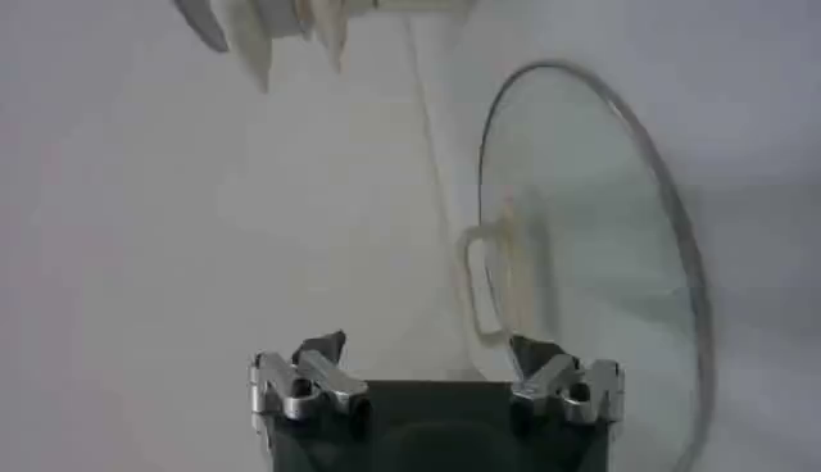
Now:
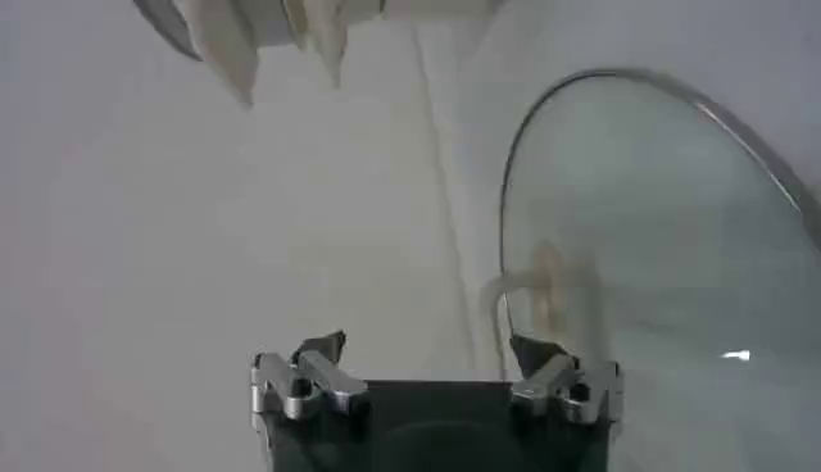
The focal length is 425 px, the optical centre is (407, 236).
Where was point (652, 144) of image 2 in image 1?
[580, 119]
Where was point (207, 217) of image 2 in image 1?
[220, 190]
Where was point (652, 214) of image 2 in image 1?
[583, 173]
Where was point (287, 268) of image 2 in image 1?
[294, 236]
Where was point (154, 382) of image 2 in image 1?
[178, 339]
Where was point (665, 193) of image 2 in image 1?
[589, 156]
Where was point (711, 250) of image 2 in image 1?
[617, 197]
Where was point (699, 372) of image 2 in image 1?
[615, 290]
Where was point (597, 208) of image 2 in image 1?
[548, 171]
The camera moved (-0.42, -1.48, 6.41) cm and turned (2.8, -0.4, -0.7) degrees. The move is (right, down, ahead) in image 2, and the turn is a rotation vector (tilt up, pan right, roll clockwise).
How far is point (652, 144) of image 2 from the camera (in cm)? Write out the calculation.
Match in image 1: (580, 119)
Lens distortion: small
With the camera's turn undone = (580, 119) rotated by (-2.8, 0.4, 0.7) degrees = (583, 143)
Shift in x = 583 − 652 = -69 px
Pixels from centre = 583 − 407 = 176 px
Depth = (focal length × move right − pixels from centre × move ahead) ÷ shift = (425 × (-0.42) − 176 × 6.41) ÷ (-69) = (-178.5 − 1128.16) ÷ (-69) = -1306.66 ÷ (-69) = 18.9 cm
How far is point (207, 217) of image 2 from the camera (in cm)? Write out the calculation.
Match in image 1: (220, 190)
Lens distortion: small
With the camera's turn undone = (220, 190) rotated by (-2.8, 0.4, 0.7) degrees = (225, 209)
Shift in x = 225 − 207 = 18 px
Pixels from centre = 225 − 407 = -182 px
Depth = (focal length × move right − pixels from centre × move ahead) ÷ shift = (425 × (-0.42) − (-182) × 6.41) ÷ 18 = (-178.5 − (-1166.62)) ÷ 18 = 988.12 ÷ 18 = 54.9 cm
